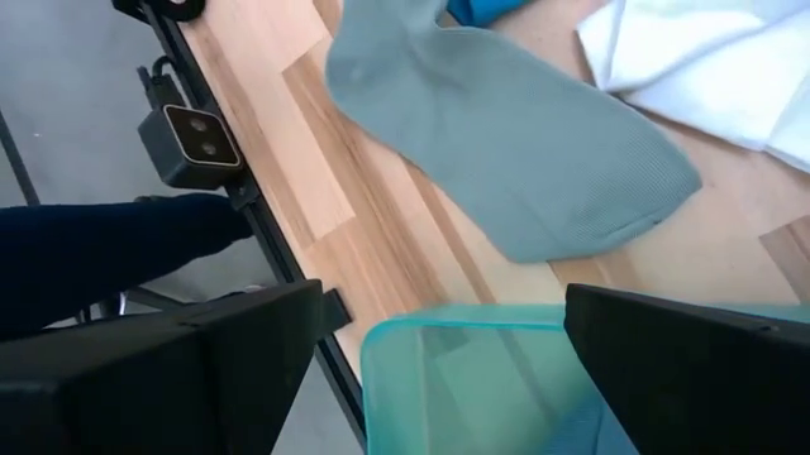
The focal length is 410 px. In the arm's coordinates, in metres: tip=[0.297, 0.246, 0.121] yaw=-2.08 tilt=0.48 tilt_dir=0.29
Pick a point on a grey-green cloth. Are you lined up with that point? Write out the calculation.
Grey-green cloth: at (558, 168)
Where the gripper would land: (508, 257)
Gap right in the image: about 0.026 m
Gap up in the image: about 0.046 m
Image right, in the arm's axes = (cos(yaw), sin(yaw)) = (cos(-2.08), sin(-2.08)) = (-0.487, -0.873)
Image up, in the arm's axes = (-sin(yaw), cos(yaw)) = (0.873, -0.487)
Move = gap right * image right + gap up * image up = 0.026 * (-0.487, -0.873) + 0.046 * (0.873, -0.487) = (0.027, -0.045) m
Goal = tip + move = (0.297, 0.246) + (0.027, -0.045) = (0.324, 0.201) m
Distance to move = sqrt(0.027^2 + (-0.045)^2) = 0.052 m
Lined up (within 0.02 m)? 0.052 >= 0.02, so no
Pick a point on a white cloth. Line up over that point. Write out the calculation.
White cloth: at (704, 61)
Where the gripper would land: (508, 257)
Gap right in the image: about 0.090 m
Gap up in the image: about 0.095 m
Image right, in the arm's axes = (cos(yaw), sin(yaw)) = (cos(-2.08), sin(-2.08)) = (-0.487, -0.873)
Image up, in the arm's axes = (-sin(yaw), cos(yaw)) = (0.873, -0.487)
Move = gap right * image right + gap up * image up = 0.090 * (-0.487, -0.873) + 0.095 * (0.873, -0.487) = (0.039, -0.125) m
Goal = tip + move = (0.297, 0.246) + (0.039, -0.125) = (0.336, 0.121) m
Distance to move = sqrt(0.039^2 + (-0.125)^2) = 0.131 m
Lined up before the move (within 0.02 m)? 0.131 >= 0.02, so no
